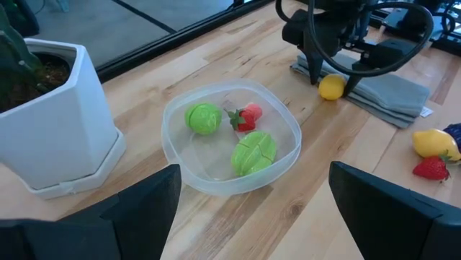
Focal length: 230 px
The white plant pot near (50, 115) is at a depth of two hundred thirteen millimetres.
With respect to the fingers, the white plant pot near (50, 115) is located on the left.
